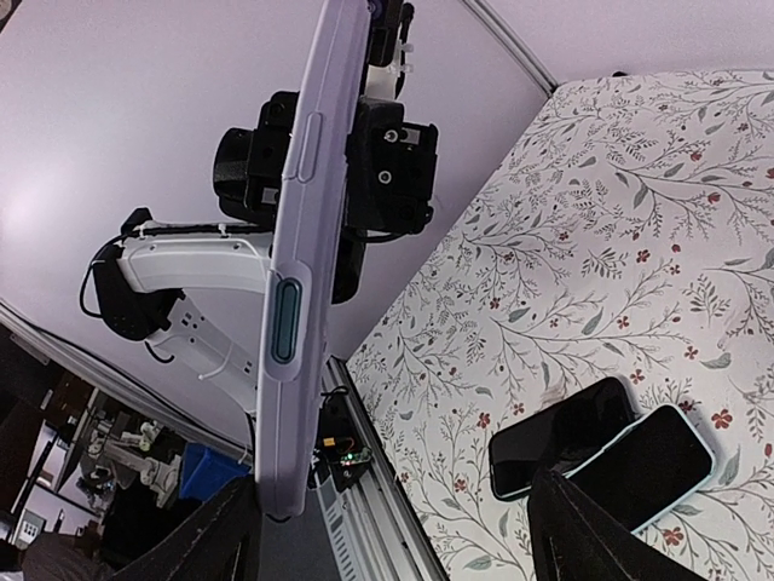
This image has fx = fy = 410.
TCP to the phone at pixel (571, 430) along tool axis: 18 centimeters.
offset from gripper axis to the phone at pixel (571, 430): Right: 16 centimeters, down: 17 centimeters.
